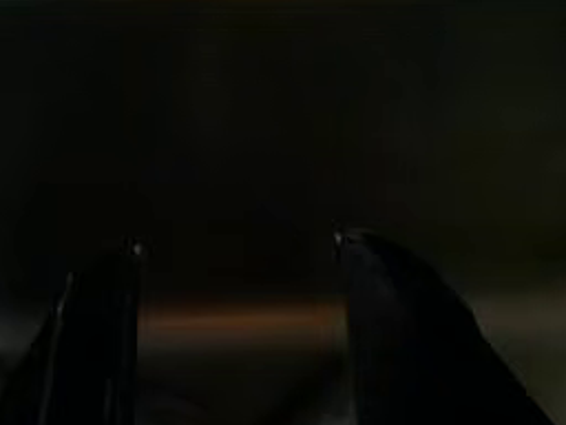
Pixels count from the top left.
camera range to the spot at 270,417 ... 45.0 centimeters
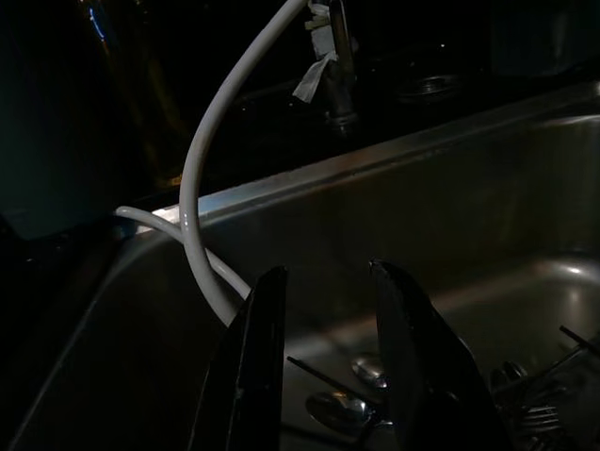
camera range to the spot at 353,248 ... 42.0 centimeters
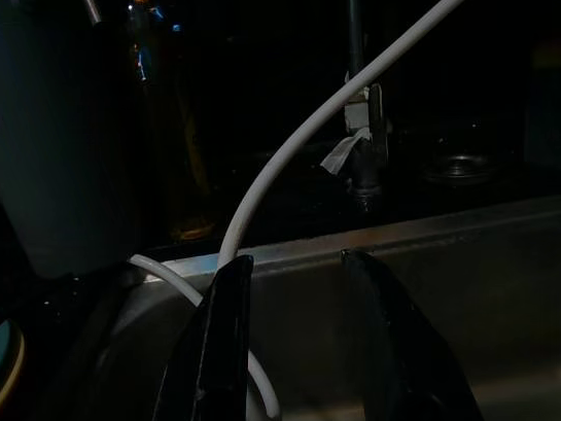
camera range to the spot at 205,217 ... 44.1 centimeters
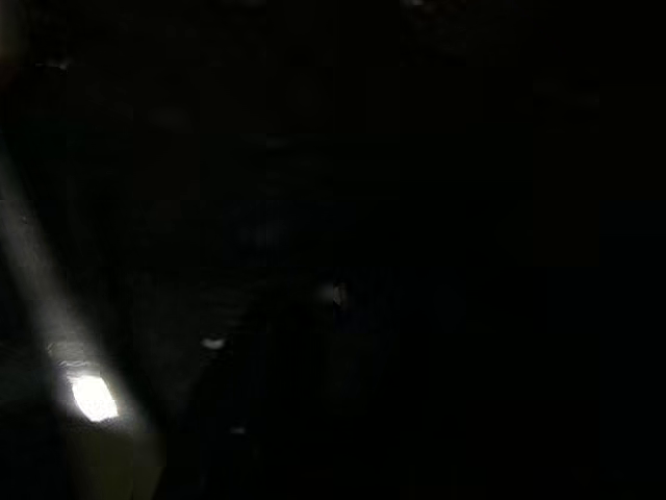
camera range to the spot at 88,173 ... 10.0 centimeters
